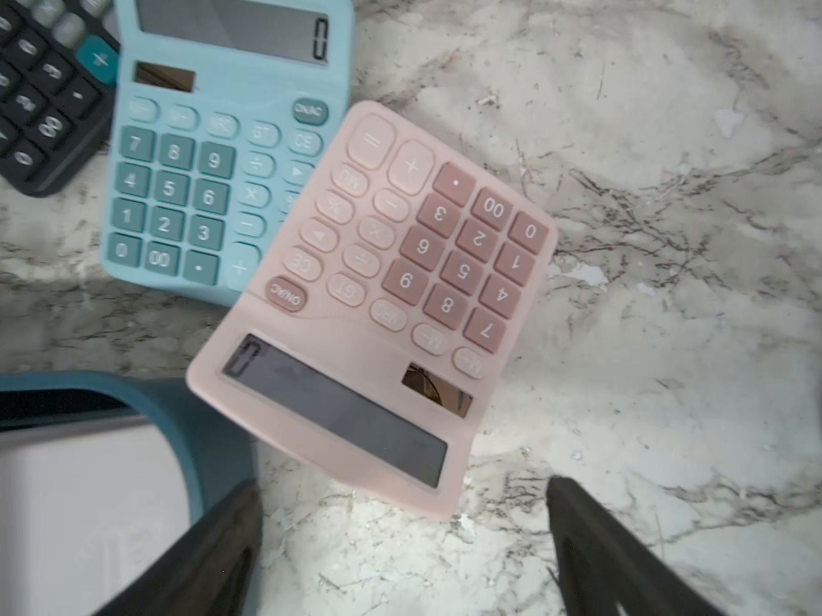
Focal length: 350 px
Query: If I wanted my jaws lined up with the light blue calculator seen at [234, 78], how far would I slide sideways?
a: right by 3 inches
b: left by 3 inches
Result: b: left by 3 inches
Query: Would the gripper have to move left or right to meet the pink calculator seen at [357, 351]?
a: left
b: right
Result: a: left
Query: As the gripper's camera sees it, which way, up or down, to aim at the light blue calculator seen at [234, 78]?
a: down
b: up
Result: b: up
